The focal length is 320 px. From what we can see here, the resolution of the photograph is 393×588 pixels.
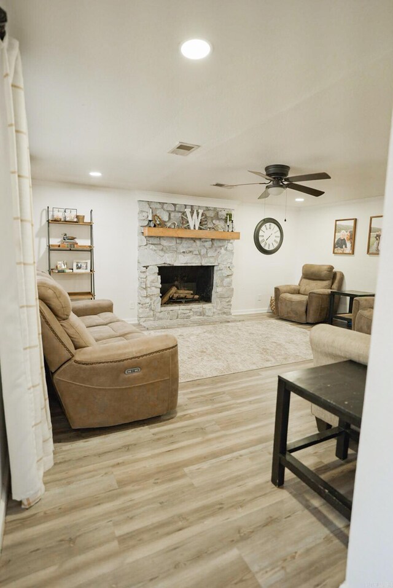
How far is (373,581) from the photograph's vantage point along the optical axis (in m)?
1.01

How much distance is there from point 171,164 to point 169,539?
11.9ft

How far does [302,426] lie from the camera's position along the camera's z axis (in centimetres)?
239

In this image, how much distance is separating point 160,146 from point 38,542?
320 centimetres

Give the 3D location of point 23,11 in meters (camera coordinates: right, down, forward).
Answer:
(-0.81, -1.31, 1.47)

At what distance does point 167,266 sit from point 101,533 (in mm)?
4860

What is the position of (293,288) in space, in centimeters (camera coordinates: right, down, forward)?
(198, -11, 646)

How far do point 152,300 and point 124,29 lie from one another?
176 inches

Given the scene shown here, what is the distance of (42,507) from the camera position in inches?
62.5

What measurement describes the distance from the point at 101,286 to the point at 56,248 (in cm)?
98

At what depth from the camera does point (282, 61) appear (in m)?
1.77

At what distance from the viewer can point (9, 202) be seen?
1.40 metres

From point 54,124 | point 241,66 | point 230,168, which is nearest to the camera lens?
point 241,66

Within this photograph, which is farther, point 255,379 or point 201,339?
point 201,339

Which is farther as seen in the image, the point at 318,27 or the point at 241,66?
the point at 241,66

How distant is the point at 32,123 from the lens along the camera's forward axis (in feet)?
8.94

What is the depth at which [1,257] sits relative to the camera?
1.40 meters

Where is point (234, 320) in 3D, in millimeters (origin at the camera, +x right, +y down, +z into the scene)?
(730, 510, 6105)

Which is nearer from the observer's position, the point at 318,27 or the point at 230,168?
the point at 318,27

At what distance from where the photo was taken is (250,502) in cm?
163

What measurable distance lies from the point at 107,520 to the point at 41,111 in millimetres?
2840

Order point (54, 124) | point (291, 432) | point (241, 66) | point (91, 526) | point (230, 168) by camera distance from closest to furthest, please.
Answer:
point (91, 526), point (241, 66), point (291, 432), point (54, 124), point (230, 168)

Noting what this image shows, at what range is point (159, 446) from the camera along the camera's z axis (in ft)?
6.92
